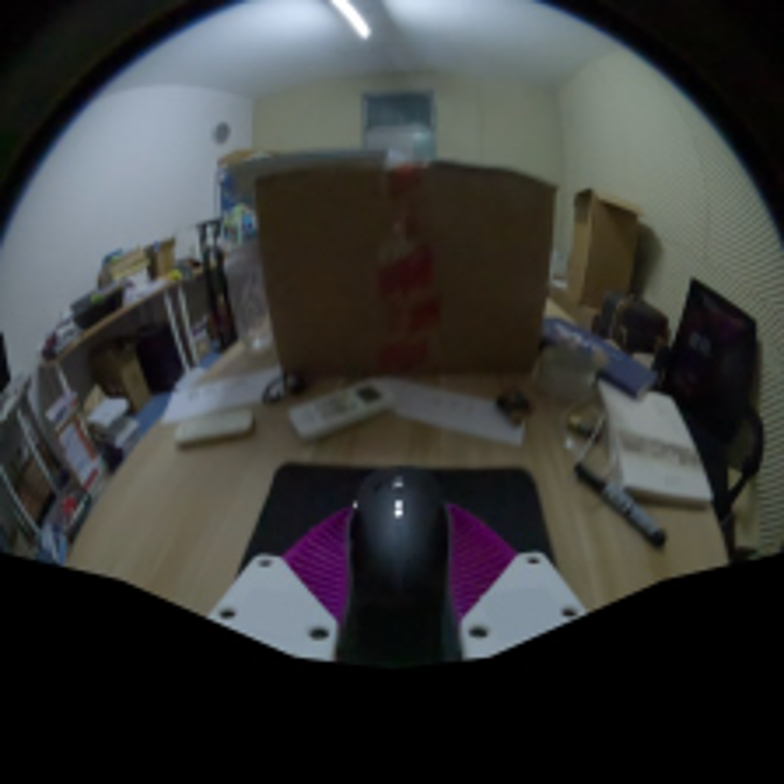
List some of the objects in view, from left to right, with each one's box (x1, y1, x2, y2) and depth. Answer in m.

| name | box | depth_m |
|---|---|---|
| cardboard box | [144, 238, 175, 280] | 1.698 |
| white paper sheet | [164, 368, 280, 424] | 0.442 |
| black mouse pad | [238, 466, 556, 570] | 0.264 |
| cardboard box | [256, 161, 556, 374] | 0.374 |
| white remote control | [290, 382, 392, 441] | 0.356 |
| white paper sheet | [378, 378, 525, 444] | 0.381 |
| blue book | [542, 318, 658, 399] | 0.408 |
| cardboard box | [567, 189, 640, 308] | 1.474 |
| black marker pen | [574, 462, 665, 546] | 0.234 |

